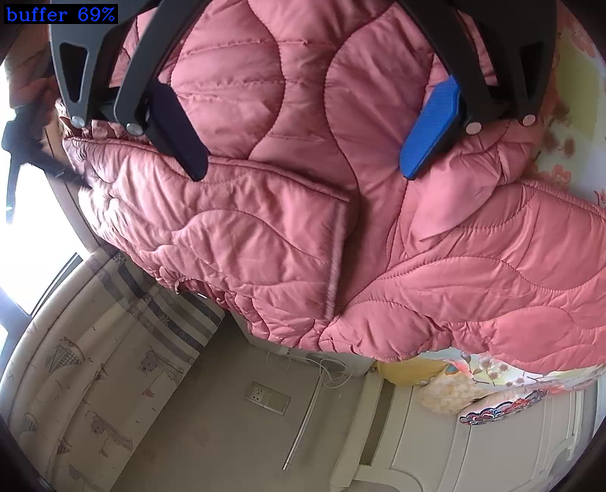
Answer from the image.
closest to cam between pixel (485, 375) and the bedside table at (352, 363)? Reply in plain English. Pixel (485, 375).
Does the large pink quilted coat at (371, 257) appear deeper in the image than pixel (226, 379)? Nope.
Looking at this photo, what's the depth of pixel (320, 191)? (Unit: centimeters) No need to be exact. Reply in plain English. Around 12 cm.
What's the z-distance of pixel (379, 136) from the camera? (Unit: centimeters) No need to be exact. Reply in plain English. 10 cm or so.
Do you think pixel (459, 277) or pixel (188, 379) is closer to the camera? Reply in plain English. pixel (459, 277)
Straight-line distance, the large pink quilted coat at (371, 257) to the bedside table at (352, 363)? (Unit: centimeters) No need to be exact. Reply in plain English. 75 cm
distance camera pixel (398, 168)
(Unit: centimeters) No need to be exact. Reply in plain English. It's about 11 cm away.
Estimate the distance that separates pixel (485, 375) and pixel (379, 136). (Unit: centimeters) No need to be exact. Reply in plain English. Roughly 34 cm in a straight line.
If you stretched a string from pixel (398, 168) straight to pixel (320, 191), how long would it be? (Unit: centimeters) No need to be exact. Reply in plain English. Close to 4 cm.
